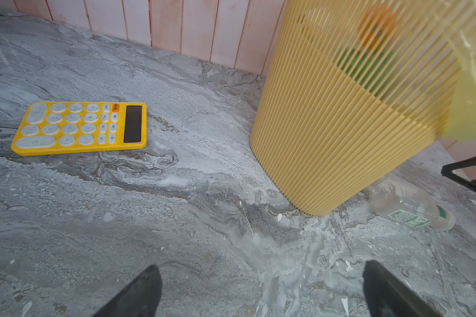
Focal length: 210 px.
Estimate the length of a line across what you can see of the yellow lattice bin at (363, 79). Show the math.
Physical size ≈ 18.0 cm
Edges: (272, 62), (449, 108)
Apparent size = √((449 - 272)² + (108 - 62)²) = 183 px
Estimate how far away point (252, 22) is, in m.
0.475
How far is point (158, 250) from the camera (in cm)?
23.0
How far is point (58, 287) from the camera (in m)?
0.188
